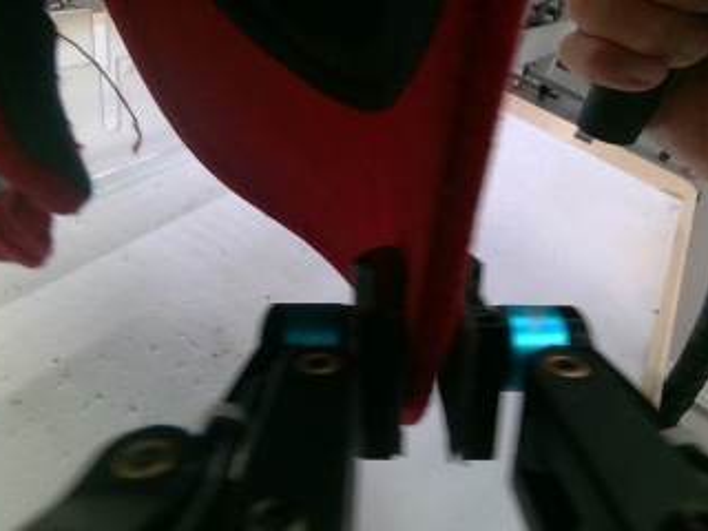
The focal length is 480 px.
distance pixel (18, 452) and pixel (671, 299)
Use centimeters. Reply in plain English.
Between pixel (18, 452) and pixel (671, 299), the distance is 37.1 centimeters.

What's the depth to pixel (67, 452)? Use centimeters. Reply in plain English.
From where the picture was taken, pixel (67, 452) is about 17.4 centimeters away.

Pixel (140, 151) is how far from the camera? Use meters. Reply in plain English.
The camera sees pixel (140, 151) at a depth of 0.292 meters.

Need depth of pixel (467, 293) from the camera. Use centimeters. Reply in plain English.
From where the picture was taken, pixel (467, 293) is about 9.1 centimeters away.

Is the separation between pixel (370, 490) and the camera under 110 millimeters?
no

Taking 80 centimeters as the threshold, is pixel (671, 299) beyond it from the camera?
no

